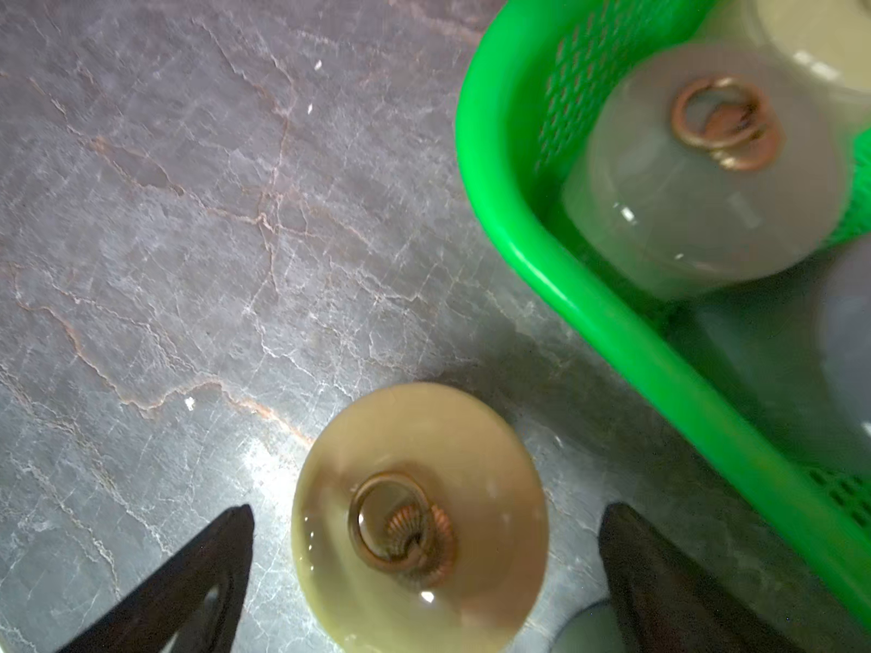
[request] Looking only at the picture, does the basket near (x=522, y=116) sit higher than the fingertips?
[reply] yes
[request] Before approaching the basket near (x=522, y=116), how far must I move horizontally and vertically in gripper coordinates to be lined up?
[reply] 3.8 centimetres right; 9.1 centimetres up
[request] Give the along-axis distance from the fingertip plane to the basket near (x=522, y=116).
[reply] 9.5 centimetres
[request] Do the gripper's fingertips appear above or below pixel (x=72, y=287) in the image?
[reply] below
